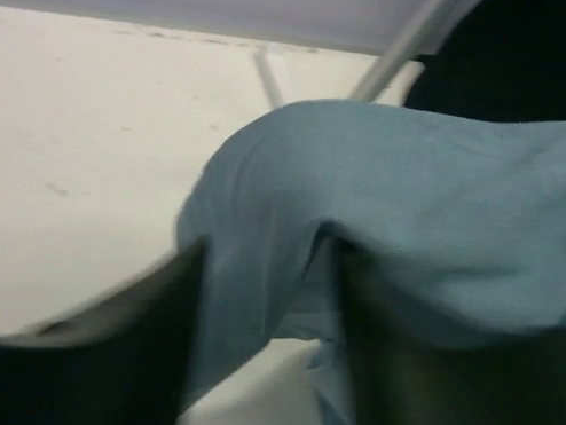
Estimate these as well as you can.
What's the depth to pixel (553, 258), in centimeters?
That's 14.8cm.

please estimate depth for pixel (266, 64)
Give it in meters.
Around 0.582m.

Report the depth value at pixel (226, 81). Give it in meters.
0.558m from the camera.

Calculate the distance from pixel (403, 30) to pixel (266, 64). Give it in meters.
About 0.243m, straight-line.

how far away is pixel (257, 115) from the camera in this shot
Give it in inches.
The camera is 21.7in from pixel (257, 115).

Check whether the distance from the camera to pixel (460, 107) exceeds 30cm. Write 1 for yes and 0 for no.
1

